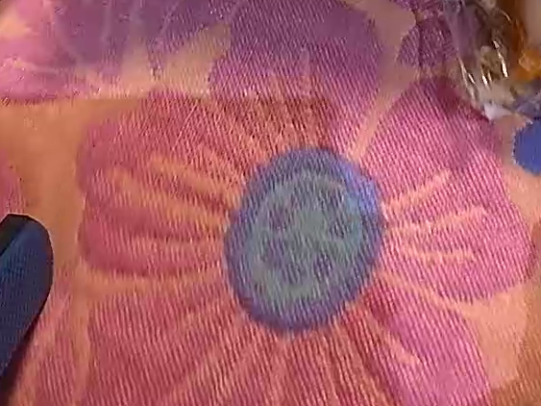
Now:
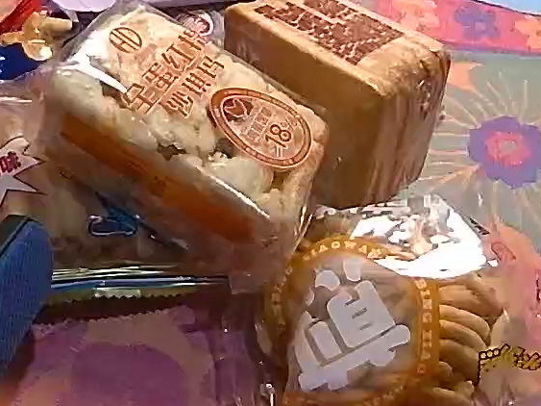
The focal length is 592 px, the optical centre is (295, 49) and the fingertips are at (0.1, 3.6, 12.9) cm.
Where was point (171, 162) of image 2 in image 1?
out of view
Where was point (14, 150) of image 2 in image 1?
out of view
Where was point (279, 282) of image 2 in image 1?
out of view
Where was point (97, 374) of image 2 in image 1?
[267, 31]
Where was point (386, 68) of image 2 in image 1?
out of view
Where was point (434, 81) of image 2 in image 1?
out of view
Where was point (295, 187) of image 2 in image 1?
out of view
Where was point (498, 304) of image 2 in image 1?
out of view
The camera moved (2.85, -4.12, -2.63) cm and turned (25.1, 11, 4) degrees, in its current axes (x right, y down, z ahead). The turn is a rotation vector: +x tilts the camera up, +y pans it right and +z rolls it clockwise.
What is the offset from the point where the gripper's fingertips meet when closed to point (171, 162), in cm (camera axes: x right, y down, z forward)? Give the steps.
Match in image 1: out of view, so can't triangulate
Depth by eye ~ 14.0 cm
Right of the camera = (x - centre x) * depth / focal length = (171 - 295) * 14.0 / 592 = -2.9 cm
Down from the camera = (y - centre y) * depth / focal length = (162 - 49) * 14.0 / 592 = 2.7 cm
Offset = (right, down, depth) - fingertips = (-2.9, 2.7, 14.0) - (0.1, 3.6, 12.9) = (-3.0, -0.9, 1.1) cm
Would closing now pinch that exact spot? maybe
